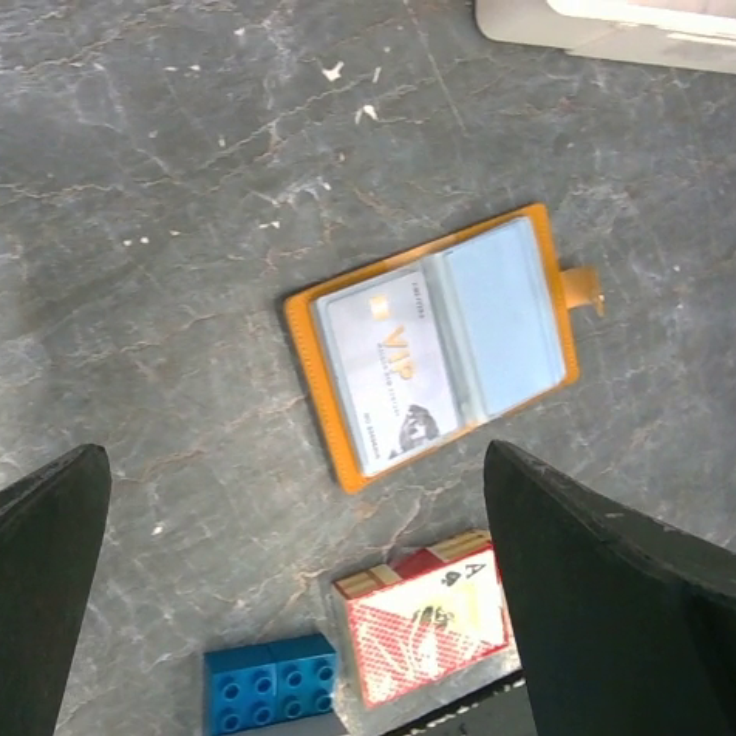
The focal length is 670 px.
1. Would the printed credit card remain out ahead of the end effector after it moves 0.23m forward? (yes/no)
No.
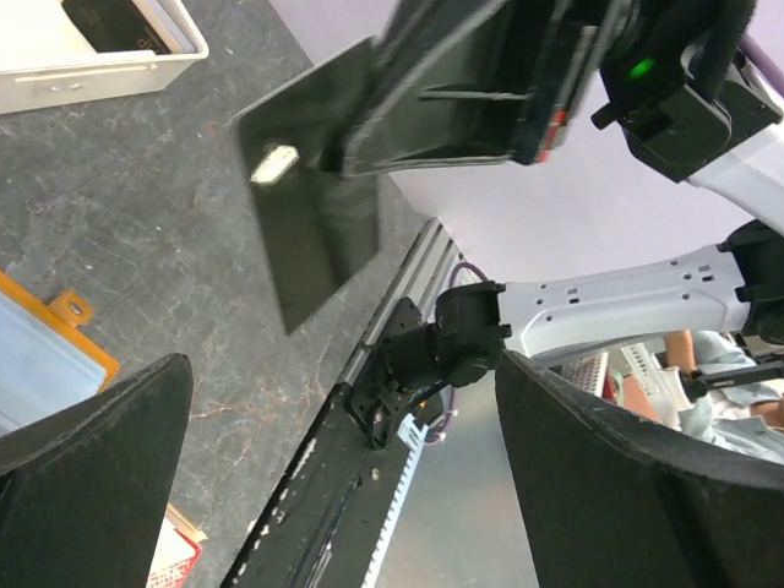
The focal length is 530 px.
2. Would the grey credit card remain out ahead of the end effector after it moves 0.066m forward? (yes/no)
No.
